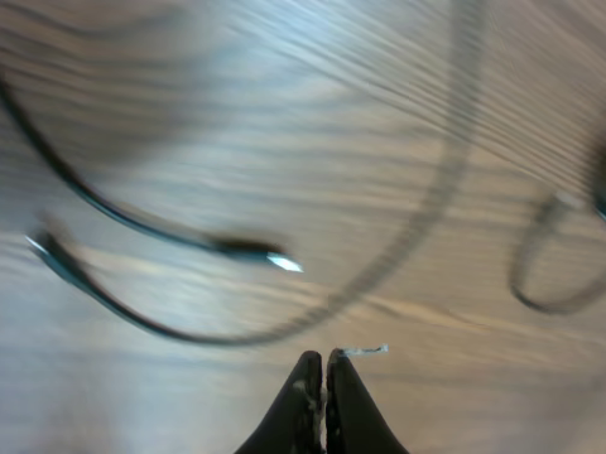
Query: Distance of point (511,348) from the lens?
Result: Roughly 37.9 centimetres from the viewpoint.
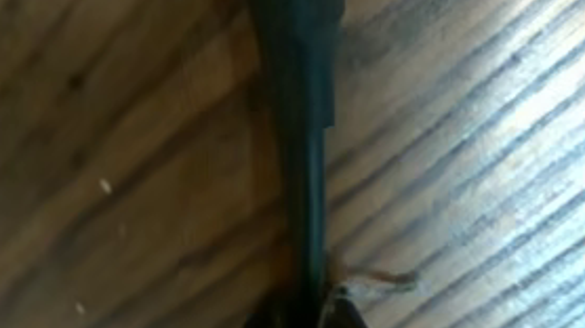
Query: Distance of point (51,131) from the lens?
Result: Roughly 8.9 centimetres from the viewpoint.
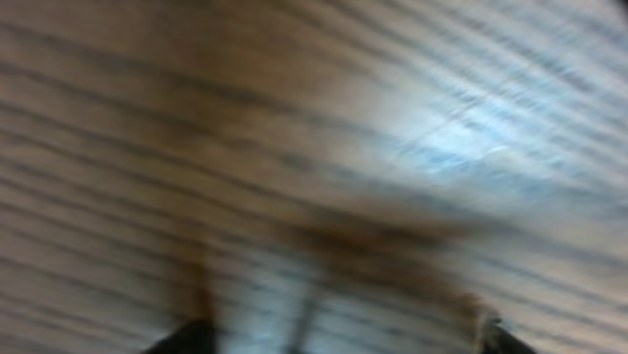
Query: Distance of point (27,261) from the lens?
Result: Roughly 9.5 centimetres from the viewpoint.
